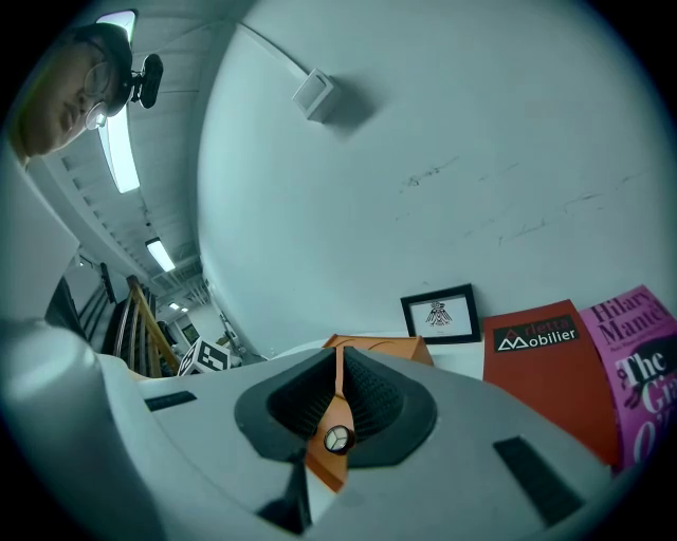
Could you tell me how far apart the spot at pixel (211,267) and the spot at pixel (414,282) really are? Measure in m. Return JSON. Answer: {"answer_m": 2.522}
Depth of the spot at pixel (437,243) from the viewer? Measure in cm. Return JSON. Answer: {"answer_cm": 26.8}
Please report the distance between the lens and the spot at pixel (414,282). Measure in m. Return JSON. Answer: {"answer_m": 0.328}
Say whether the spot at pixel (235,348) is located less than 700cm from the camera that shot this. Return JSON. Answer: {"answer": true}
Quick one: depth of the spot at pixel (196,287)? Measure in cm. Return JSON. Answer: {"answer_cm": 309.0}
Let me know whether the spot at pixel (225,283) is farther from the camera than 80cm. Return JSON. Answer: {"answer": true}
